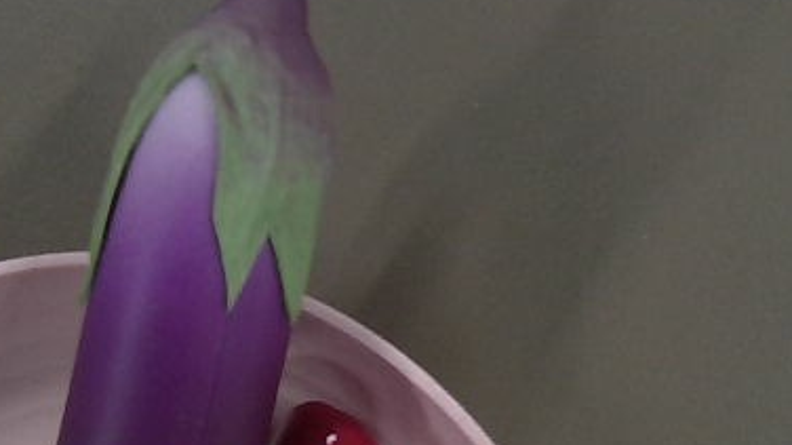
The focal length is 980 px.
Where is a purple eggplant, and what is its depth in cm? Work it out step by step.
Position in the image: (209, 207)
Edge pixels: (76, 361), (275, 399)
Span in the image = sqrt((275 - 76)^2 + (399 - 361)^2) = 203 px
Real span: about 3.5 cm
Distance = focal length * real span / span in the image = 980 * 3.5 / 203 = 16.9 cm
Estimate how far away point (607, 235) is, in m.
0.221
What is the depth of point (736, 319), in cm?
21.7
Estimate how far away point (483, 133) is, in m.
0.226
